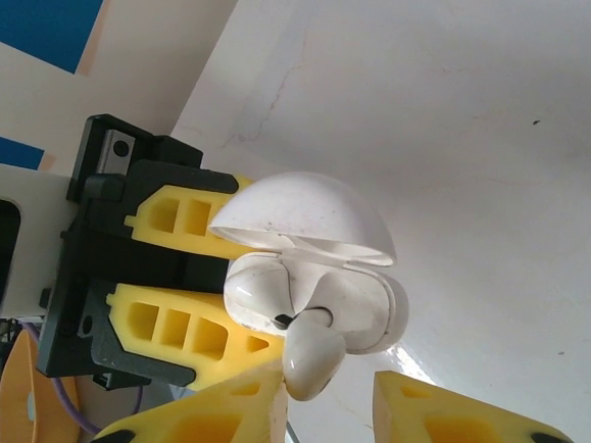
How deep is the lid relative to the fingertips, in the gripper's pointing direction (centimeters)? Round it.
1 centimetre.
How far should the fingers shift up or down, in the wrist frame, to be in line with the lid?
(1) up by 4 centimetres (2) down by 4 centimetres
(1)
